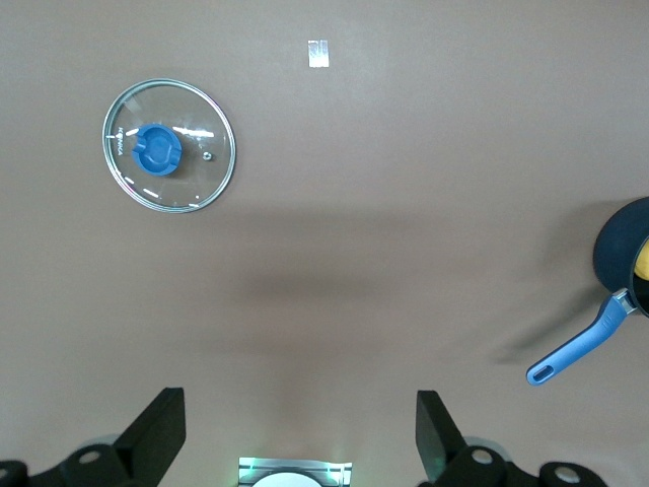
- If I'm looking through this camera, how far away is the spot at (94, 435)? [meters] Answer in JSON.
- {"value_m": 0.67}
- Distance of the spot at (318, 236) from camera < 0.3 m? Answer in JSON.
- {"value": false}
